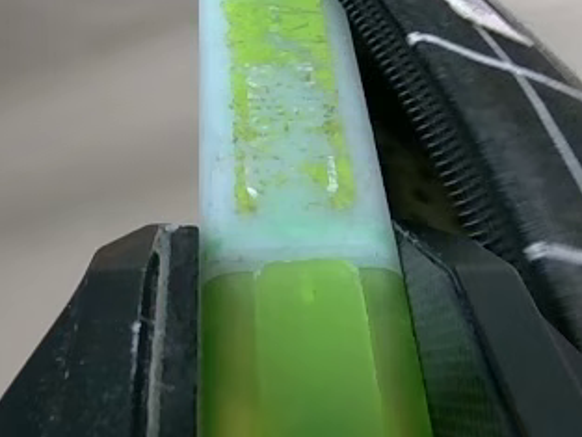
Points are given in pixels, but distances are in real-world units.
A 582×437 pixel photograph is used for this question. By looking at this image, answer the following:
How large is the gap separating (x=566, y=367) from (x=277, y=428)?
0.088 ft

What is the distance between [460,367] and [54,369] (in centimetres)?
3.7

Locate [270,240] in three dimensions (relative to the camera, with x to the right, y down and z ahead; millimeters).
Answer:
(-2, 3, 87)

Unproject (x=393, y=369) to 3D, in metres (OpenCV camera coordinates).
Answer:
(0.010, 0.015, 0.077)

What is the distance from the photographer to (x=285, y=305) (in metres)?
0.080

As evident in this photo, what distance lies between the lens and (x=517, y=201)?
0.350 ft

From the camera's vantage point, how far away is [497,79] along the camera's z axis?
0.125 meters

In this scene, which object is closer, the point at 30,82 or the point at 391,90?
the point at 391,90

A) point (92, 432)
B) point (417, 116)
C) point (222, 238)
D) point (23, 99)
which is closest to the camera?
point (92, 432)

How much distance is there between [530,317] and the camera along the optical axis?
7.3 cm

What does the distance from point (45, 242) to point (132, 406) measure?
178mm

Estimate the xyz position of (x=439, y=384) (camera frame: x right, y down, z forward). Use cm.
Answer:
(1.4, 1.6, 7.5)

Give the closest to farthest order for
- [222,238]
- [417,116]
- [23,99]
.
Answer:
[222,238] → [417,116] → [23,99]

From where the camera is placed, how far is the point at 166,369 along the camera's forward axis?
2.64 inches

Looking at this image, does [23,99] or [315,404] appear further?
[23,99]

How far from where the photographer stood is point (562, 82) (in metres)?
0.150

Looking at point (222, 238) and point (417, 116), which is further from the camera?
point (417, 116)

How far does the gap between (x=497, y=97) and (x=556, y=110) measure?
0.074 ft

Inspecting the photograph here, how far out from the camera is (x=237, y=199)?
0.092m

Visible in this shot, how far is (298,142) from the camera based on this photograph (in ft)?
0.325

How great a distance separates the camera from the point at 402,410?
0.075 meters

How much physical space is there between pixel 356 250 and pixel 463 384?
0.022 metres
